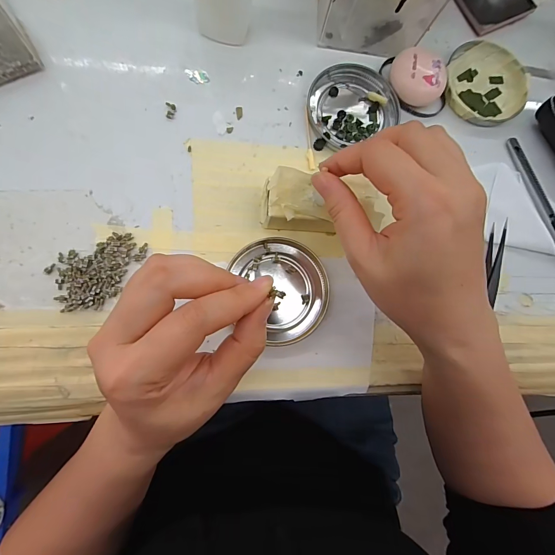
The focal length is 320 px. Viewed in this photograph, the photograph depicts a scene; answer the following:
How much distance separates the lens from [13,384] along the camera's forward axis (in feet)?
0.693

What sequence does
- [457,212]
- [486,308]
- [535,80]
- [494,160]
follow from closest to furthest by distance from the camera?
[457,212]
[486,308]
[494,160]
[535,80]

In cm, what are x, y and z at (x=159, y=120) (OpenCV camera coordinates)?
(-9.4, -12.4, 25.6)

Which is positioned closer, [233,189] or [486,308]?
[486,308]

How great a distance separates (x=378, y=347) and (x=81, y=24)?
13.86 inches

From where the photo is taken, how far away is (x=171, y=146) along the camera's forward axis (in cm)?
25.4

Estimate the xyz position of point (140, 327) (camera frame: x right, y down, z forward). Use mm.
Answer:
(-61, 22, 144)

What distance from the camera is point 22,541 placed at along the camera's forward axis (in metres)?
0.238

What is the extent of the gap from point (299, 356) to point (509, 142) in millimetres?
274

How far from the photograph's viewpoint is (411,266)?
16.0 cm

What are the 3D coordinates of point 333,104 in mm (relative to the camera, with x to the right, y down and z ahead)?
(61, -188, 350)

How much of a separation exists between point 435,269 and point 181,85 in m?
0.241

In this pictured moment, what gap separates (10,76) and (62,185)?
8.8 centimetres

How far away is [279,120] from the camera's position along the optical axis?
27.0 cm

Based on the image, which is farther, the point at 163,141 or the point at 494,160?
the point at 494,160

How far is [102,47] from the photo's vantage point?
259 millimetres

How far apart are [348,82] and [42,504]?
411mm

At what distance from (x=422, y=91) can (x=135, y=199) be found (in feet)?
0.822

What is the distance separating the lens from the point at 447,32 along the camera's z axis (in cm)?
30.0

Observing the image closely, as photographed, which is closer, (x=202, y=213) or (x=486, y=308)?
(x=486, y=308)

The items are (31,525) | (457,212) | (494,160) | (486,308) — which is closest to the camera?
(457,212)

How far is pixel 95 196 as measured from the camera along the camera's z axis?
0.243 meters

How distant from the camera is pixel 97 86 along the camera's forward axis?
10.02 inches
